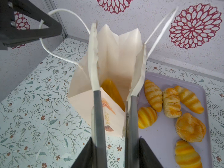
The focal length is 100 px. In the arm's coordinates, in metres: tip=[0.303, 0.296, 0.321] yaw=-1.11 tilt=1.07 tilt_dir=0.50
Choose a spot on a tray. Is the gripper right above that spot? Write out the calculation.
Tray: at (161, 139)
Where the gripper would land: (123, 155)
Gap right in the picture ≈ 0.140 m
Gap up in the picture ≈ 0.044 m
Picture right, in the arm's axes = (cos(yaw), sin(yaw)) = (cos(-1.11), sin(-1.11)) = (0.445, -0.896)
Picture up, in the arm's axes = (-sin(yaw), cos(yaw)) = (0.896, 0.445)
Move = gap right × picture right + gap up × picture up = 0.140 × (0.445, -0.896) + 0.044 × (0.896, 0.445) = (0.102, -0.106) m
Goal = tip + move = (0.303, 0.296) + (0.102, -0.106) = (0.405, 0.190) m
Length of the move = √(0.102² + (-0.106)²) = 0.147 m
Lined up (within 0.02 m)? 0.147 ≥ 0.02, so no
